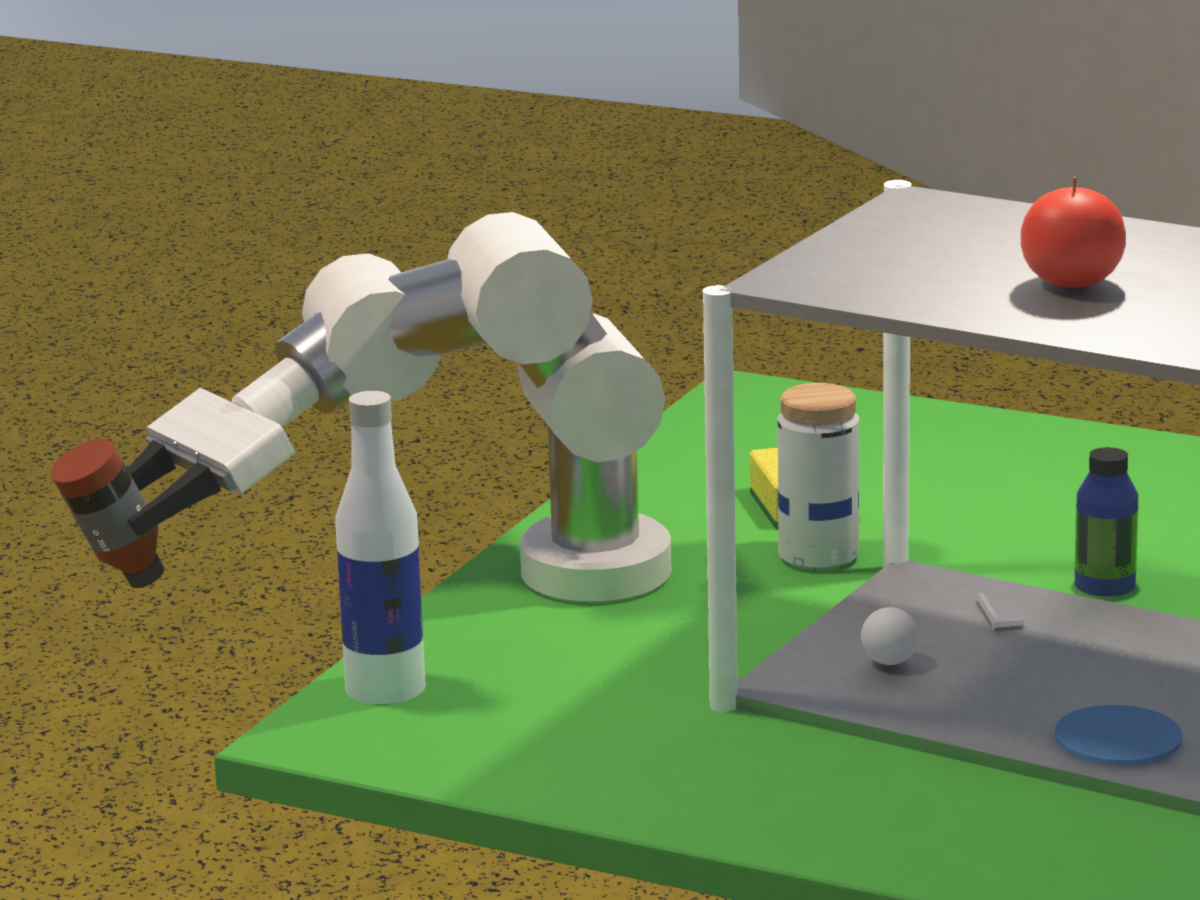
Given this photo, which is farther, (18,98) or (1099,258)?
(18,98)

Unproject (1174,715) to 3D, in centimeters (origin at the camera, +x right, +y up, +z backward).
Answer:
(41.3, -19.1, -248.9)

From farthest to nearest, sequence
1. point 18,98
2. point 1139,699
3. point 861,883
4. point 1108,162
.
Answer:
point 18,98 > point 1108,162 > point 1139,699 > point 861,883

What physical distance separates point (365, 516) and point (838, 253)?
15.44 inches

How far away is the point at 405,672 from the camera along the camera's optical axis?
100.93 inches

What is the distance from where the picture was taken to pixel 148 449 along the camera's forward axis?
2696mm

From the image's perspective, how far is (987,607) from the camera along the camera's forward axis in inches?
104.66

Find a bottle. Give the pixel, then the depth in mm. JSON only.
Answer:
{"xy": [108, 509], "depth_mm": 2614}

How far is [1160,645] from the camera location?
260.1cm

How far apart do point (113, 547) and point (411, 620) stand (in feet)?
0.815

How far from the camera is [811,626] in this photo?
2.650 m

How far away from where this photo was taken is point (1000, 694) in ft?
8.299

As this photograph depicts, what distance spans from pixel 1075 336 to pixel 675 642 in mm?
479

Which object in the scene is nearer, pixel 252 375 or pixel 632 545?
pixel 632 545

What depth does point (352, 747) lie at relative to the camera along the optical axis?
8.204 feet

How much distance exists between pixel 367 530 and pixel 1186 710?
0.606 meters

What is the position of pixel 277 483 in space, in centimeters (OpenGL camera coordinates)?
(-51.2, -5.3, -549.7)

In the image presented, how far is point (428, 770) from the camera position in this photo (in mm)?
2463
